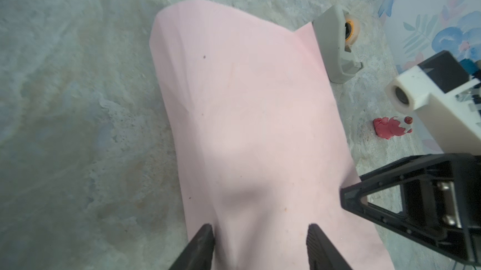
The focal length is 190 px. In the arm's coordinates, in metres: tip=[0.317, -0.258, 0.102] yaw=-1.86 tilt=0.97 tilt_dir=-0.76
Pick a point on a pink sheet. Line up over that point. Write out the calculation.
Pink sheet: at (265, 164)
Spot straight below the gripper: (252, 228)
Error right in the image: about 0.009 m
Error up in the image: about 0.034 m
Image right, in the arm's axes = (cos(yaw), sin(yaw)) = (cos(-1.86), sin(-1.86)) = (-0.285, -0.958)
Image up, in the arm's axes = (-sin(yaw), cos(yaw)) = (0.958, -0.285)
Move = error right * image right + error up * image up = 0.009 * (-0.285, -0.958) + 0.034 * (0.958, -0.285) = (0.030, -0.018) m
Goal = tip + move = (0.317, -0.258) + (0.030, -0.018) = (0.347, -0.276) m
Length of the move = sqrt(0.030^2 + (-0.018)^2) = 0.035 m
Lined up before moving (within 0.02 m)? 0.035 >= 0.02, so no
